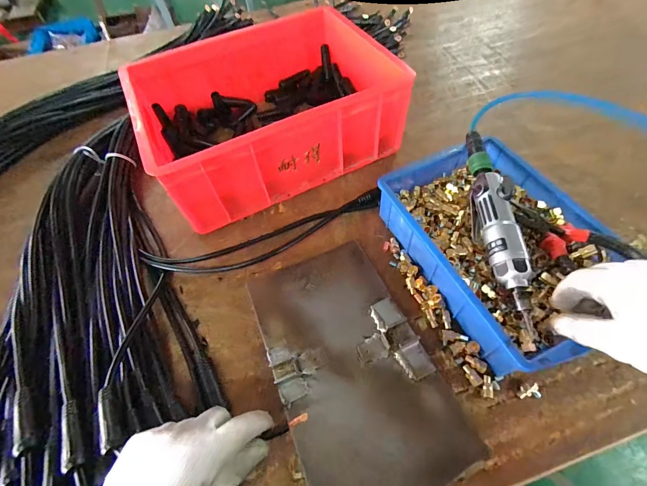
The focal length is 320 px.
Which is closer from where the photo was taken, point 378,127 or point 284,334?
point 284,334

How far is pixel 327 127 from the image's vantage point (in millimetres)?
473

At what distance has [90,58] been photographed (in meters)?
0.770

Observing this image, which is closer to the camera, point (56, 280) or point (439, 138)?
point (56, 280)

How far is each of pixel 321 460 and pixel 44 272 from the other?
0.449 meters

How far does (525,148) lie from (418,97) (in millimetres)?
236

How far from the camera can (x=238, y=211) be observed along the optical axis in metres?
0.511

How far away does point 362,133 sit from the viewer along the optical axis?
1.677ft

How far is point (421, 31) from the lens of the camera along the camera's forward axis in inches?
30.64

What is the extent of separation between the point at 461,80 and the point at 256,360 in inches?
27.18

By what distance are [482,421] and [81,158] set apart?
0.712m

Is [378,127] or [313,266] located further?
[378,127]

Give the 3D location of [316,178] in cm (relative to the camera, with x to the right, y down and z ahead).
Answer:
(-1.2, -11.0, 53.8)

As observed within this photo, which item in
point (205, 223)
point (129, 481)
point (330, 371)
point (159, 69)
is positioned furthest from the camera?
point (159, 69)

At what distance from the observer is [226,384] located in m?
0.393

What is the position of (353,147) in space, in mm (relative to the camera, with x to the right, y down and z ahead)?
(51, -159, 528)

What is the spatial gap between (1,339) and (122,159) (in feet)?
1.011

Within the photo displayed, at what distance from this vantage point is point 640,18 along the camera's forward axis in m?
0.772

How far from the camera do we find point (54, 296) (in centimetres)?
44.1

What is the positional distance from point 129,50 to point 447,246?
0.915 m

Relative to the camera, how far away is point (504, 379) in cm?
37.5

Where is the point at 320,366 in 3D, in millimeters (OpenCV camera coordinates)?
(-4, 147, 383)

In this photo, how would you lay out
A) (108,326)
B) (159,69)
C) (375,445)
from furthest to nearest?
1. (159,69)
2. (108,326)
3. (375,445)
